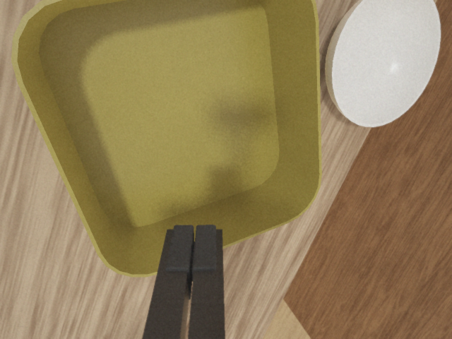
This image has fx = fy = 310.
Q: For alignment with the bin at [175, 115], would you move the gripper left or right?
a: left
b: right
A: a
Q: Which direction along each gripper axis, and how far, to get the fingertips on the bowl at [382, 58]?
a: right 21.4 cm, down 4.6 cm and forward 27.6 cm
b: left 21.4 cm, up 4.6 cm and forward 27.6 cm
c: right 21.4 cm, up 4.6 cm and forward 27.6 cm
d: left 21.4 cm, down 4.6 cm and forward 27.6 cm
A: c
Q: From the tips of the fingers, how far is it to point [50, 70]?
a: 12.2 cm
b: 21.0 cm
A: b
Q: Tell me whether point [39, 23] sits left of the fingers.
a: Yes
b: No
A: a
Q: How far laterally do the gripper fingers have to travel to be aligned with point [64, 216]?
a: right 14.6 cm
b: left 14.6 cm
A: b
